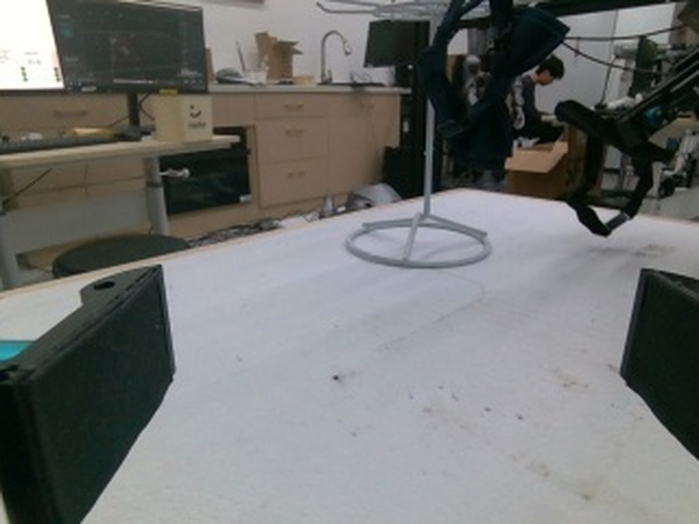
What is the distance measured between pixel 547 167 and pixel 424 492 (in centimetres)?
216.9

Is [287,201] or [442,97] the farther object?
[287,201]

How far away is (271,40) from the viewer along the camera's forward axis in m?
2.92

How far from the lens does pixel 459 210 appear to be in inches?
23.16

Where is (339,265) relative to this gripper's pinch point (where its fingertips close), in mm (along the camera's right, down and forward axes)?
(-18, -5, 291)

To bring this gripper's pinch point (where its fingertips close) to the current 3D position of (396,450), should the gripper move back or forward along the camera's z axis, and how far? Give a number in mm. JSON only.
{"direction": "forward", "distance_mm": 79}

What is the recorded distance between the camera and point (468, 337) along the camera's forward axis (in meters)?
0.28

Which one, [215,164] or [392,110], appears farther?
[392,110]

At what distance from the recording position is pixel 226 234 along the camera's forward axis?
278.0cm

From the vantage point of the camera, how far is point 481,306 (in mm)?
323

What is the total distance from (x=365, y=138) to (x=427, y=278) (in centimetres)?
308.9

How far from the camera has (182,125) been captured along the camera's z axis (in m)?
1.52

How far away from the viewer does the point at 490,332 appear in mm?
289

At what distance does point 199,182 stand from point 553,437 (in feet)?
9.02

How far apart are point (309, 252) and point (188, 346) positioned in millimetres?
181

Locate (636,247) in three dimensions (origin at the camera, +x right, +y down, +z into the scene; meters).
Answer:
(0.272, -0.014, 0.446)

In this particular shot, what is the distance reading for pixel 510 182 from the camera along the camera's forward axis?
2.24 meters

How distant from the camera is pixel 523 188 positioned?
2.19m

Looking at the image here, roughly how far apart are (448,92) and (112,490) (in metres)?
0.36

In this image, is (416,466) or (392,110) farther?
(392,110)

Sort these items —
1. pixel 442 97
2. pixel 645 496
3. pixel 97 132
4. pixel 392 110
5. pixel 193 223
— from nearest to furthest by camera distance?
1. pixel 645 496
2. pixel 442 97
3. pixel 97 132
4. pixel 193 223
5. pixel 392 110

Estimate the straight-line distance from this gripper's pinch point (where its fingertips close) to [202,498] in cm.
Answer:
11.5

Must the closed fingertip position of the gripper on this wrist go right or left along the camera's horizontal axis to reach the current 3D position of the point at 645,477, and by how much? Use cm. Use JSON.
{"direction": "right", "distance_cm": 10.2}

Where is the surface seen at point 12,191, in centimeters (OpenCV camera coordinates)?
(-149.2, -31.4, 208.0)

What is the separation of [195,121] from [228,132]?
1.22 m

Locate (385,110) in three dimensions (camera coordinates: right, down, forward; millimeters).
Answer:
(257, -1087, 3390)

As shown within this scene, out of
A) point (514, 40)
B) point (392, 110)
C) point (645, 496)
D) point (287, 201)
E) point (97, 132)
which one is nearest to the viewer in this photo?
point (645, 496)
